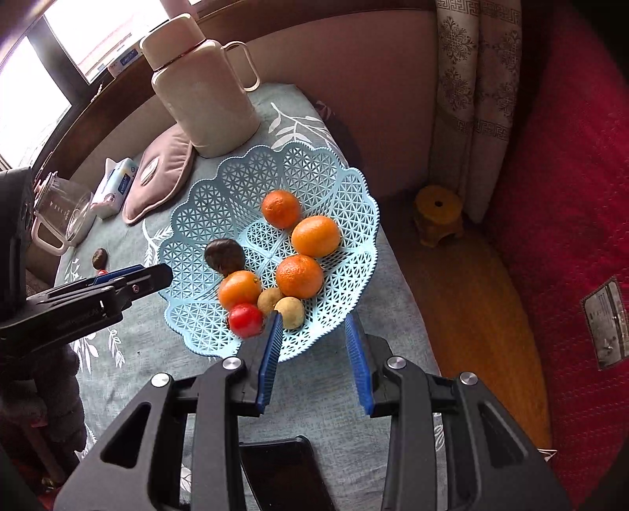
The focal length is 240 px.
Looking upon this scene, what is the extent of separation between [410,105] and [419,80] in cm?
9.6

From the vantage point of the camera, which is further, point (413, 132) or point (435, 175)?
point (435, 175)

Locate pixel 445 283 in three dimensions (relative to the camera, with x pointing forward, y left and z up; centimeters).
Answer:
(83.9, -51.8, -10.0)

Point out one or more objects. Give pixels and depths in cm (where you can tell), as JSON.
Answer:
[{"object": "small dark fruit", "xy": [99, 258]}, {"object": "large dark brown fruit", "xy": [224, 256], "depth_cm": 22.0}, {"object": "light blue lattice basket", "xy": [220, 204], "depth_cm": 26.2}, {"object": "cream thermos jug", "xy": [205, 87], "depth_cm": 25.0}, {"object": "glass kettle", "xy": [59, 212]}, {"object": "red tomato", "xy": [246, 319], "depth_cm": 18.6}]

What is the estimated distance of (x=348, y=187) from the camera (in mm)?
210

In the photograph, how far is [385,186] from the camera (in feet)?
3.053

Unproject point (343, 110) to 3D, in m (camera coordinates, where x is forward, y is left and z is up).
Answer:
(0.606, -0.091, 0.430)

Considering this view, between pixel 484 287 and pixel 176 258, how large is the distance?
1008 millimetres

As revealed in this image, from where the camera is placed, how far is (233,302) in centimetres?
20.1

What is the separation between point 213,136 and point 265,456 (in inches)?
16.28

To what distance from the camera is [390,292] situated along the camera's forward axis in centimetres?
20.3

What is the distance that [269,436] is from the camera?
168 mm

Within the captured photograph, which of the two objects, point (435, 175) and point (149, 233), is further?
point (435, 175)

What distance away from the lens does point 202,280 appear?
23.7 centimetres

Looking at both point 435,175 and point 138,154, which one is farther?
point 435,175

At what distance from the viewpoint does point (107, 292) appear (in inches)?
3.68

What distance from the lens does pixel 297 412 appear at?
0.171m

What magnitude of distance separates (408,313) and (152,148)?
51.2 centimetres
